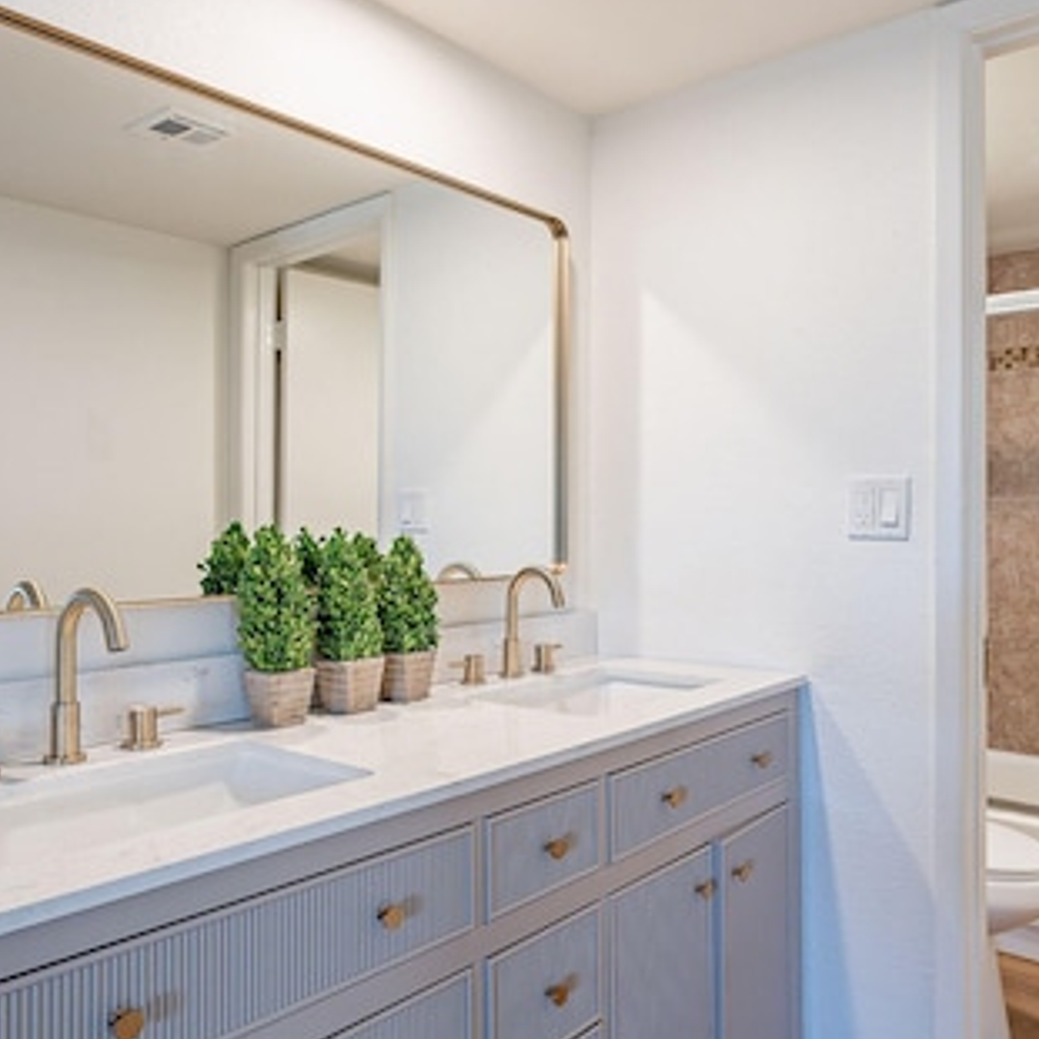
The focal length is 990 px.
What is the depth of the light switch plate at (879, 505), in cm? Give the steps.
Opposite edges: (879, 476), (879, 541)
True size ≈ 12.6 cm
Apparent size = 541 - 476 = 65 px
Depth = focal length × true size / apparent size = 990 × 12.6 / 65 = 191.9 cm
